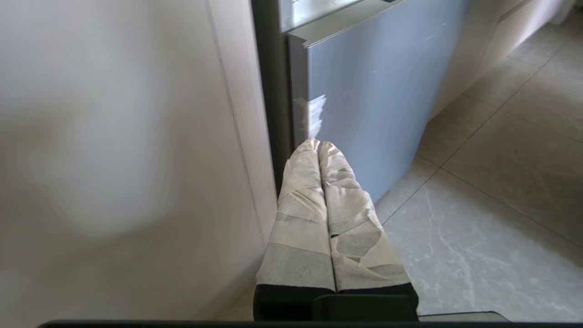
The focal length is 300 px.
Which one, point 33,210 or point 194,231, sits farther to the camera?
point 194,231

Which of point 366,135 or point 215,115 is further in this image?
point 366,135

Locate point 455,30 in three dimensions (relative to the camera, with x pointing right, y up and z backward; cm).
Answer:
(43.1, 36.8, -77.7)

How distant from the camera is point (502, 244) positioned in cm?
103.4

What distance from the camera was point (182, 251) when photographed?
59.1 cm

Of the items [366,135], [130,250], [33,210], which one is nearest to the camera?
[33,210]

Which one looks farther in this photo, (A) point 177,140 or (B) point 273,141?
(B) point 273,141

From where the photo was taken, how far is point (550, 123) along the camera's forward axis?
56.05 inches

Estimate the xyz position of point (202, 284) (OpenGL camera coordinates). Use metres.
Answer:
(-0.219, -0.282, -0.721)

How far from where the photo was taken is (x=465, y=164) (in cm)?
127.5

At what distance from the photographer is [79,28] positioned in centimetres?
28.5

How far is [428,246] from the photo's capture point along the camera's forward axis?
1.043 m

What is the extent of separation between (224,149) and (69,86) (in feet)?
0.824

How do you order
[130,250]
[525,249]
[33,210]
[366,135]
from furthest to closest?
1. [525,249]
2. [366,135]
3. [130,250]
4. [33,210]

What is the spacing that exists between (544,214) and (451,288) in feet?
1.672

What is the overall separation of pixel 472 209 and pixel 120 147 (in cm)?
119.4

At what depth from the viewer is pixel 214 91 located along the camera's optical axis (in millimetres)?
442

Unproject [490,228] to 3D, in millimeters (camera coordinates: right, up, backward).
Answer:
(725, -214, -1080)

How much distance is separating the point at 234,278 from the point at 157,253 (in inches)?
13.39

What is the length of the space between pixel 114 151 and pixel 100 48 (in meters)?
0.128

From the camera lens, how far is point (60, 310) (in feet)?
1.470

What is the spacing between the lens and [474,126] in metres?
1.428

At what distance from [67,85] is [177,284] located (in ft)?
1.563
